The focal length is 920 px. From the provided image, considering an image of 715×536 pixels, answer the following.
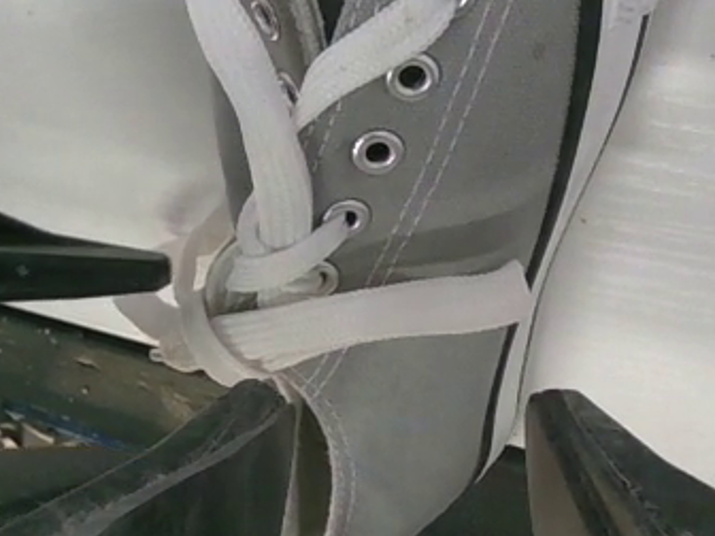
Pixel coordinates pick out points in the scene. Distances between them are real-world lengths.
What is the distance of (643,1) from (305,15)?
0.06m

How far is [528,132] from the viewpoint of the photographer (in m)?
0.17

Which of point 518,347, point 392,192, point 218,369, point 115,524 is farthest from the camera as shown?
point 518,347

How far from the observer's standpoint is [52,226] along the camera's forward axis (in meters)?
0.33

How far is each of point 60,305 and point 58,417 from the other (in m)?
0.08

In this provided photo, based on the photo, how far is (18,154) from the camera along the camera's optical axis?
12.30 inches

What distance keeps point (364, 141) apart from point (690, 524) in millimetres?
98

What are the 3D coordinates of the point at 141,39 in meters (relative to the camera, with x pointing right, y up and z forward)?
(-0.057, 0.061, 0.251)

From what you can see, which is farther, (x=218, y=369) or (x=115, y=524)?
(x=218, y=369)

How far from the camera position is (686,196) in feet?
0.64

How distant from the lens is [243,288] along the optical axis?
0.18 metres

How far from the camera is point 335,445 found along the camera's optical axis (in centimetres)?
21.6

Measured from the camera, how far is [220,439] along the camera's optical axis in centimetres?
11.2

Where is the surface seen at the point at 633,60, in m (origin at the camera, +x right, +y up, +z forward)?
(0.054, 0.040, 0.175)

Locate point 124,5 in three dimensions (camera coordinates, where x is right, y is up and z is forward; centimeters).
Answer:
(-6.1, 6.9, 24.6)

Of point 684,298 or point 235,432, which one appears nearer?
point 235,432

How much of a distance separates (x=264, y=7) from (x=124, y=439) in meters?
0.28

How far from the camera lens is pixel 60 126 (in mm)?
292

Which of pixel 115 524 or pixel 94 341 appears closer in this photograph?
pixel 115 524

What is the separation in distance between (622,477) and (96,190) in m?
0.24

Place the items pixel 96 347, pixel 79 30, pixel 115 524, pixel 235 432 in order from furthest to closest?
pixel 96 347
pixel 79 30
pixel 235 432
pixel 115 524

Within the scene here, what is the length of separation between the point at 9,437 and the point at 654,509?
413mm

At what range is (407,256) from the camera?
0.598ft
